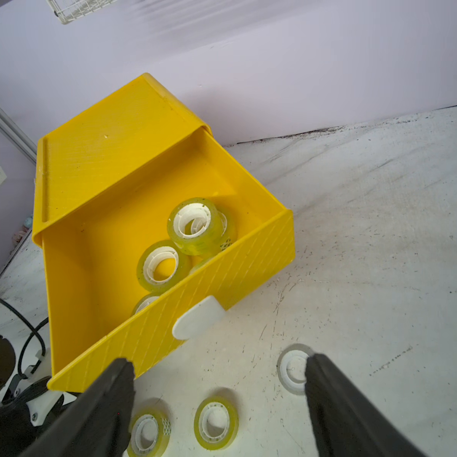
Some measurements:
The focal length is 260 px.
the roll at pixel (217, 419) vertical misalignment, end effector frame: 0.23 m down
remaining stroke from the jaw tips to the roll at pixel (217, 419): 0.11 m
